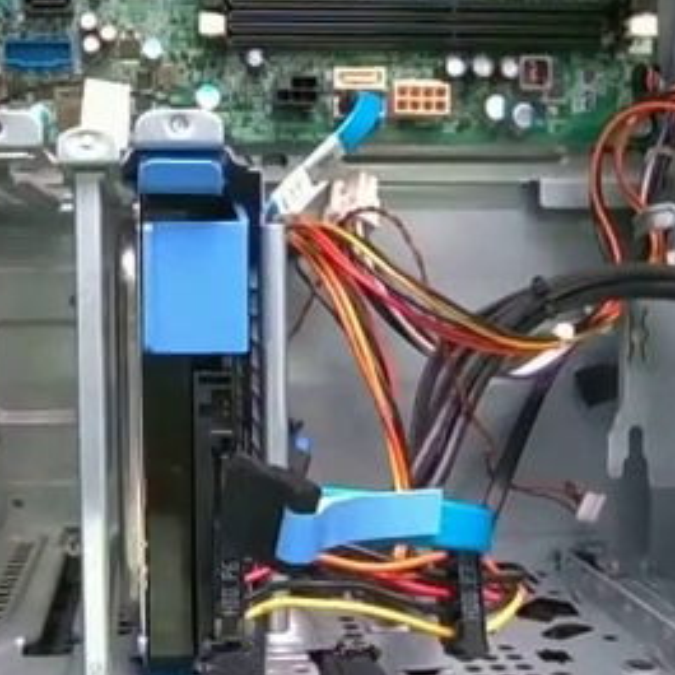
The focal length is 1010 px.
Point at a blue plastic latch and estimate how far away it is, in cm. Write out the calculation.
Location: (197, 263)
Endpoints: (194, 222), (194, 352)
Apparent size = 352 - 222 = 130 px
Physical size ≈ 2.6 cm
Distance from the camera = focal length * physical size / apparent size = 1010 * 2.6 / 130 = 20.2 cm
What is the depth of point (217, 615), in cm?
20.5
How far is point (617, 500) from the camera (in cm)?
36.7
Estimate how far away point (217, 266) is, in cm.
20.2
